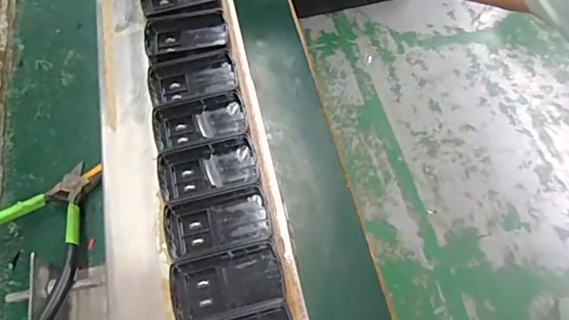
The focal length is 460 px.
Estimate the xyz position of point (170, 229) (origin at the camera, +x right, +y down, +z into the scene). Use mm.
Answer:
(-77, 47, 316)

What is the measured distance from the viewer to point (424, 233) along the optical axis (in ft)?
3.75

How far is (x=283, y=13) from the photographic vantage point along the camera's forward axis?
19.86 inches

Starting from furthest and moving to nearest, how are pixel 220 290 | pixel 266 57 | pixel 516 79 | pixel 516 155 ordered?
pixel 516 79 → pixel 516 155 → pixel 266 57 → pixel 220 290

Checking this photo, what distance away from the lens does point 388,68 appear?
1424mm

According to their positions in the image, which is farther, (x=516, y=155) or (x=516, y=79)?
(x=516, y=79)

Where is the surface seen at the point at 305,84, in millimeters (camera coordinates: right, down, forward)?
(21, -73, 450)

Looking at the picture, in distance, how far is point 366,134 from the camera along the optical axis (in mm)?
1310

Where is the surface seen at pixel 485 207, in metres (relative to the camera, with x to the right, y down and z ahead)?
(0.520, 0.123, 1.170)

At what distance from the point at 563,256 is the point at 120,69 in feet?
3.64

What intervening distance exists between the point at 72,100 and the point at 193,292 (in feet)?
0.83

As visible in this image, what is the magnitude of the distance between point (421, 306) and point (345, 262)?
77.3cm

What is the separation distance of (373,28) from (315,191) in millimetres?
1224

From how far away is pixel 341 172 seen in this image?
1.327 ft

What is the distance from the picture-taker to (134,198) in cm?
34.5

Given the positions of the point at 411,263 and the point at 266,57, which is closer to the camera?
the point at 266,57

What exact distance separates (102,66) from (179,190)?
144mm

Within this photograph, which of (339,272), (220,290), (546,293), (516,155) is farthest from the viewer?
(516,155)

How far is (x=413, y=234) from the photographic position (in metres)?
1.14

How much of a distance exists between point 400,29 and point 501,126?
1.489 ft

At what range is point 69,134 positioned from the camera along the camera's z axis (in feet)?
1.41

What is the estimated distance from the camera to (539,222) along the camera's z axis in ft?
3.73

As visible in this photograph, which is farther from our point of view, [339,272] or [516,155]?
[516,155]
